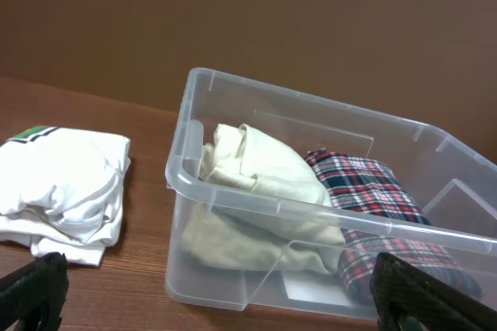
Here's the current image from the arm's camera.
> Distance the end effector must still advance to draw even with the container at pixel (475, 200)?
10.0 in.
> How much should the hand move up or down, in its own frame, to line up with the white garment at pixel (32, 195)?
Down: 3.1 in.
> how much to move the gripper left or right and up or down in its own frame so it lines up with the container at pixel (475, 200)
Right: 12.3 in, then down: 5.7 in.
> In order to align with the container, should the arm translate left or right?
Right.
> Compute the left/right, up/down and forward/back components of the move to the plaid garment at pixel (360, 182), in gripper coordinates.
Right: 6.9 in, then down: 5.2 in, then forward: 10.8 in.
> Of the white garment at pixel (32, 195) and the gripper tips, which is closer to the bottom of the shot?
The gripper tips.
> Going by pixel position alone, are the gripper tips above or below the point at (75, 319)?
Above.
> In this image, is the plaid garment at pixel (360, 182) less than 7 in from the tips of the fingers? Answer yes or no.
No.
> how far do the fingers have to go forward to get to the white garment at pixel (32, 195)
6.4 in.
